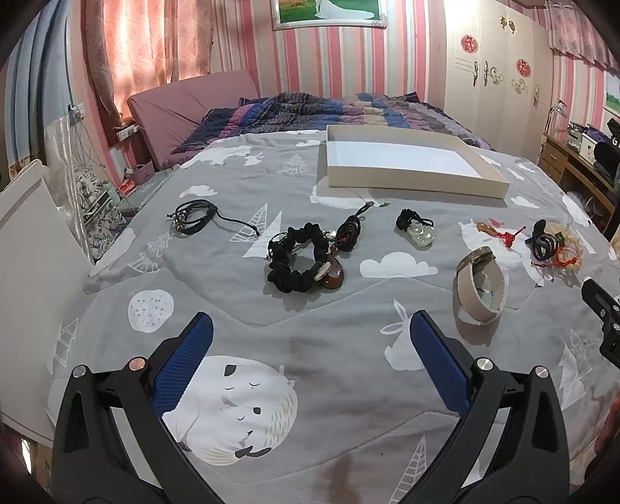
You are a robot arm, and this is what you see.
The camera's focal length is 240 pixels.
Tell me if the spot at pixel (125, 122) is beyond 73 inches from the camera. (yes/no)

No.

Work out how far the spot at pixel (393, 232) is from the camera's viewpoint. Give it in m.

Approx. 0.268 meters.

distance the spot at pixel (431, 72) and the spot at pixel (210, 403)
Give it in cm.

Approx. 323.4 centimeters.

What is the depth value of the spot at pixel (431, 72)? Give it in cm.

Approx. 199.4 centimeters.

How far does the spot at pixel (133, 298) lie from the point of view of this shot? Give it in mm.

Approx. 209 millimeters.

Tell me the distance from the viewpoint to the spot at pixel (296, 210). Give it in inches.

Approx. 12.1 inches.

